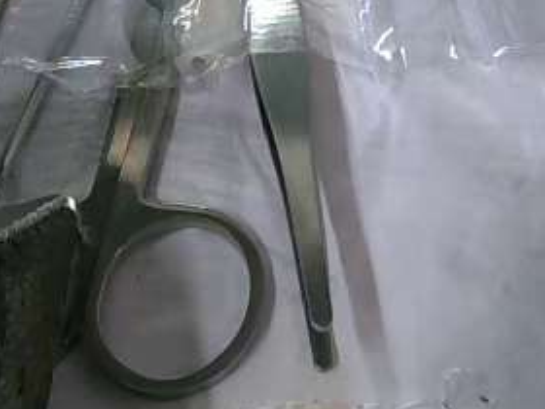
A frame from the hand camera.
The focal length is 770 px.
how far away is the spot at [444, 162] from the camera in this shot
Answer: Roughly 10.5 cm.
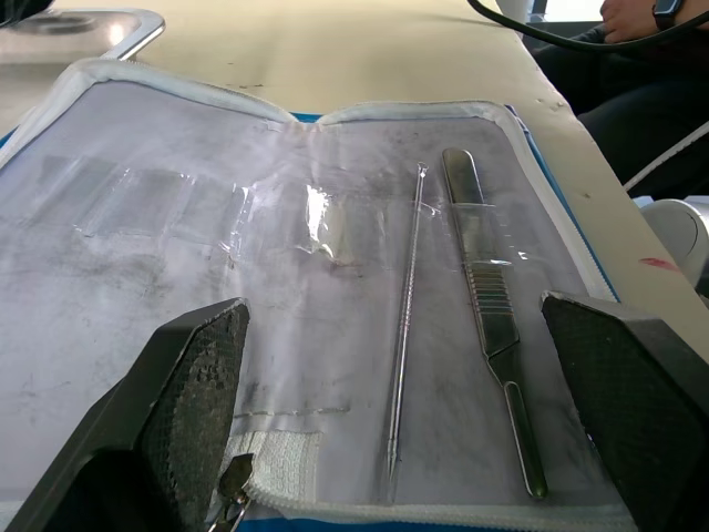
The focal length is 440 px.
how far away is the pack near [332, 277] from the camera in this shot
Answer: Roughly 11.5 cm.
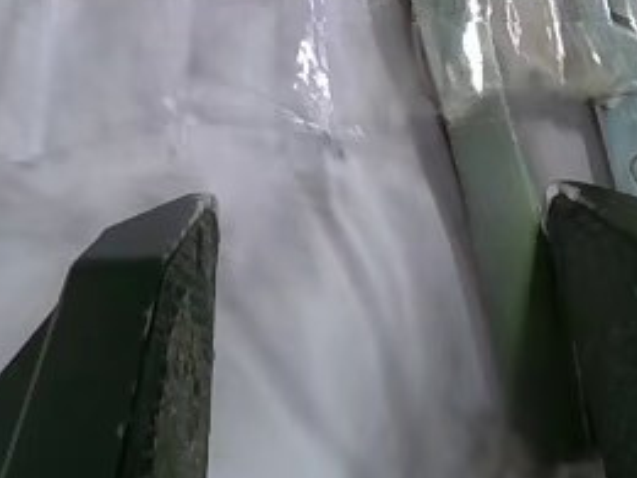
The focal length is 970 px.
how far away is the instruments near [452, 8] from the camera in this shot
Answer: Roughly 12.4 cm.
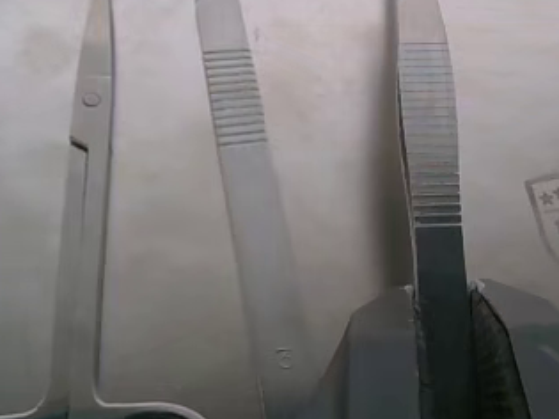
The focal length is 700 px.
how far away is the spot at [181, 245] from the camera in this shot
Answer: Roughly 11.5 cm.
